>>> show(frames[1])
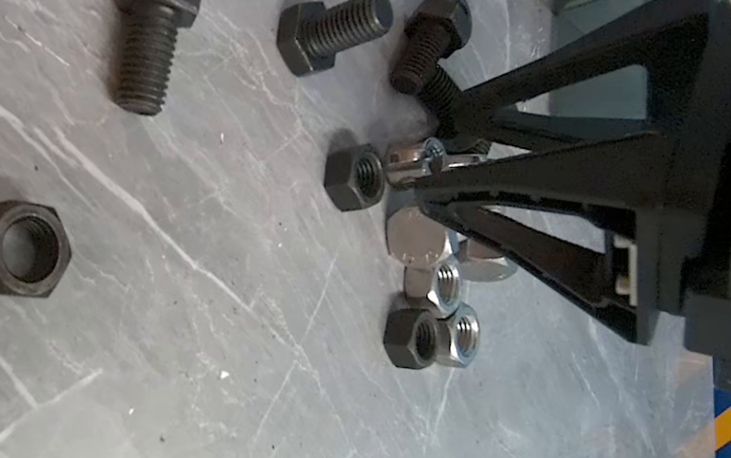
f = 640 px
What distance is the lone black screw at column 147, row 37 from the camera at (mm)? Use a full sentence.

The lone black screw at column 147, row 37 sits 161 millimeters from the camera.

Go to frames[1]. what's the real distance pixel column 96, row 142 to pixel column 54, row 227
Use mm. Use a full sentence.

The direct distance between pixel column 96, row 142 and pixel column 54, row 227 works out to 32 millimeters.

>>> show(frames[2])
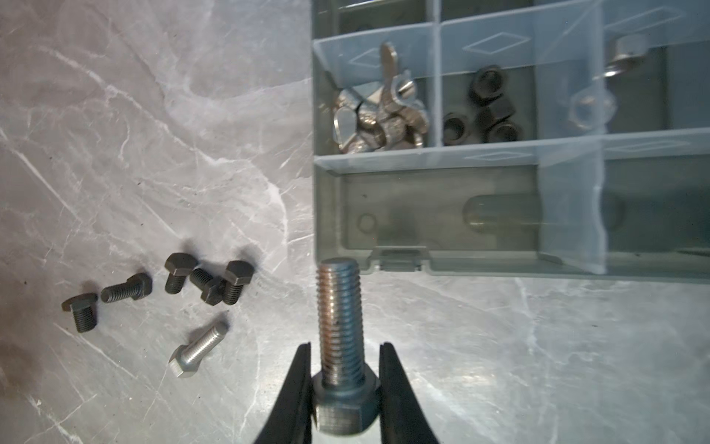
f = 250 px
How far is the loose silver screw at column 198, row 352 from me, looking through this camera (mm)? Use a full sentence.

The distance between the lens and the loose silver screw at column 198, row 352 is 219 millimeters.

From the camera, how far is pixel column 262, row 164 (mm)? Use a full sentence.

The image puts pixel column 262, row 164 at a depth of 221 millimeters.

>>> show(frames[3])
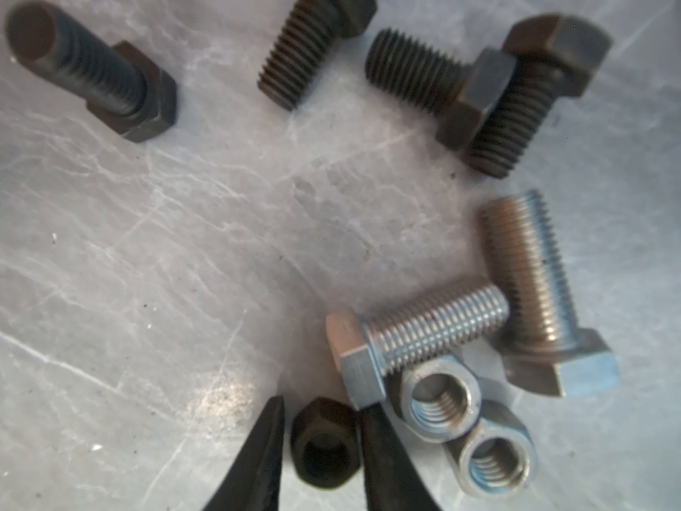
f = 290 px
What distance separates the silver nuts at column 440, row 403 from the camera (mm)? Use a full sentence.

The silver nuts at column 440, row 403 have a depth from the camera of 95 millimeters.

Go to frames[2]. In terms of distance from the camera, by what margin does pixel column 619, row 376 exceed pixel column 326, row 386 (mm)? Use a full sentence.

Behind pixel column 326, row 386, at a greater camera distance, sits pixel column 619, row 376, by 93 millimeters.

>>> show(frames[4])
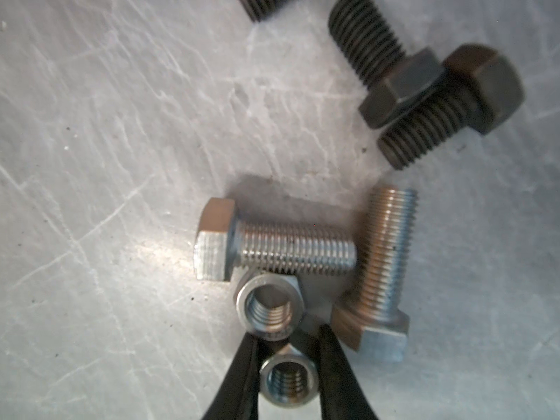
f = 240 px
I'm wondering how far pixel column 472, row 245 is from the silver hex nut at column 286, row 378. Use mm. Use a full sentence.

Measured in 3D, the distance from the silver hex nut at column 286, row 378 to pixel column 472, row 245 is 85 millimeters.

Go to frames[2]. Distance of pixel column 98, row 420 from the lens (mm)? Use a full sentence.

In camera coordinates, pixel column 98, row 420 has a depth of 265 millimeters.

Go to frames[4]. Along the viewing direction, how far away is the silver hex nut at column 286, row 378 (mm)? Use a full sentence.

The depth of the silver hex nut at column 286, row 378 is 92 millimeters.

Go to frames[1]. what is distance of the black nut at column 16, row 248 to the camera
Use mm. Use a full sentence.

Looking through the camera, the black nut at column 16, row 248 is about 133 millimeters away.

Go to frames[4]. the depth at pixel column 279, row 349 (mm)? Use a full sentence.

The camera sees pixel column 279, row 349 at a depth of 85 millimeters.

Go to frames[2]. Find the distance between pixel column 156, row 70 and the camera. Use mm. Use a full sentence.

From where the picture was taken, pixel column 156, row 70 is about 247 millimeters away.

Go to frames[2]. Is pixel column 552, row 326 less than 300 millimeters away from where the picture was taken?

yes

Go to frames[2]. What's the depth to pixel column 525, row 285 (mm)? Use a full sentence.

From the lens, pixel column 525, row 285 is about 176 millimeters away.

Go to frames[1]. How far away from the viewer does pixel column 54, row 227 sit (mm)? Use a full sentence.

Along the camera's viewing axis, pixel column 54, row 227 is 137 millimeters out.

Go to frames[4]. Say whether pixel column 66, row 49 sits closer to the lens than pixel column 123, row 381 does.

yes

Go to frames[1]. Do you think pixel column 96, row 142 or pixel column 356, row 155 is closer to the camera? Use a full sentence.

Of pixel column 96, row 142 and pixel column 356, row 155, the lower depth value goes to pixel column 96, row 142.

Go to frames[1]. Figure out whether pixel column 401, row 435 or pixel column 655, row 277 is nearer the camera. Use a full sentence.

Of pixel column 655, row 277 and pixel column 401, row 435, the lower depth value goes to pixel column 655, row 277.

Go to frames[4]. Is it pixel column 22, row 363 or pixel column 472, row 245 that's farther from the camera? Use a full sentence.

Measured from the camera, the farther of pixel column 22, row 363 and pixel column 472, row 245 is pixel column 22, row 363.

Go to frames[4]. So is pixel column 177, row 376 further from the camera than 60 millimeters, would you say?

yes

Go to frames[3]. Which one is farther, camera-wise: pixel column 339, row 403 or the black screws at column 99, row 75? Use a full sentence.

Comparing how far pixel column 339, row 403 and the black screws at column 99, row 75 are from the camera, the farther is pixel column 339, row 403.

